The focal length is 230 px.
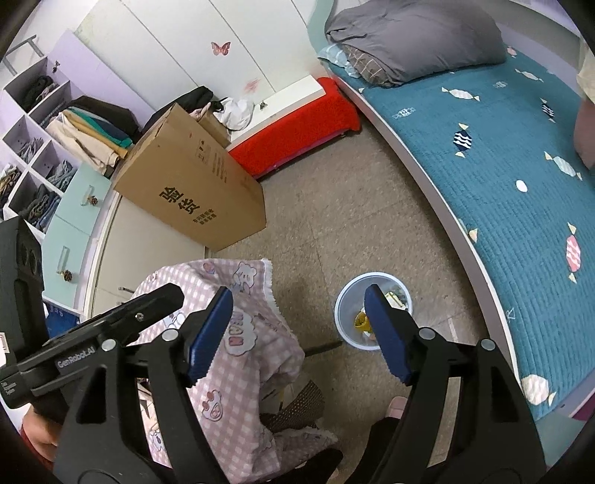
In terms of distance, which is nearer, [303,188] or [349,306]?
[349,306]

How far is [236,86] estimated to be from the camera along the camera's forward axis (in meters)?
1.26

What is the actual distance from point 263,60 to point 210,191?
90.3 cm

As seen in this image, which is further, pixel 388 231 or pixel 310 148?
pixel 310 148

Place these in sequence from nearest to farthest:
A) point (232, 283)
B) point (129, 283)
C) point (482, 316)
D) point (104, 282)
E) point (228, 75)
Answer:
1. point (232, 283)
2. point (482, 316)
3. point (104, 282)
4. point (129, 283)
5. point (228, 75)

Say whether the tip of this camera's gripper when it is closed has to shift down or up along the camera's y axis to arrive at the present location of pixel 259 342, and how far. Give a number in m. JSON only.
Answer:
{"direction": "down", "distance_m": 0.135}

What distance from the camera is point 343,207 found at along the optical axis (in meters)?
1.17

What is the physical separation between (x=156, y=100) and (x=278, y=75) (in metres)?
0.85

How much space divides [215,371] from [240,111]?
53.25 inches

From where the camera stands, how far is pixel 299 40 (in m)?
1.07

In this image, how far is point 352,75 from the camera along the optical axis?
0.96m

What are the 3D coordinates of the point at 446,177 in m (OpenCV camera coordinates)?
(0.416, -0.149, 0.538)

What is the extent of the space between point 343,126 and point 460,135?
2.706 ft

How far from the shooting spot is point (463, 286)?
0.72 meters

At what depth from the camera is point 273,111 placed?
3.969ft

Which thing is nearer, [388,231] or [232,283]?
[232,283]

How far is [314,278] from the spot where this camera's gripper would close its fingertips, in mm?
960

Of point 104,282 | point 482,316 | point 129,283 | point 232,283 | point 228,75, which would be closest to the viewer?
point 232,283

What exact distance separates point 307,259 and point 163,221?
833 millimetres

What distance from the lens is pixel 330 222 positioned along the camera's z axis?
45.94 inches

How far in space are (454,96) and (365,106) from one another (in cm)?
41.8

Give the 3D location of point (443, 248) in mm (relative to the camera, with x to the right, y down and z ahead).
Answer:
(615, 73, 836)

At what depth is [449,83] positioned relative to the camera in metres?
0.67

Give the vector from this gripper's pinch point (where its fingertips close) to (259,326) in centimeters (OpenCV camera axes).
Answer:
(-6.5, 12.0, 22.3)

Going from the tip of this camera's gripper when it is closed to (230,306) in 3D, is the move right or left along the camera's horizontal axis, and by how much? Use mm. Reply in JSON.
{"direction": "left", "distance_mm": 35}

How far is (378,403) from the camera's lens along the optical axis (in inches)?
26.63

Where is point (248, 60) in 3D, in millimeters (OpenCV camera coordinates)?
(-312, -1063, 1127)
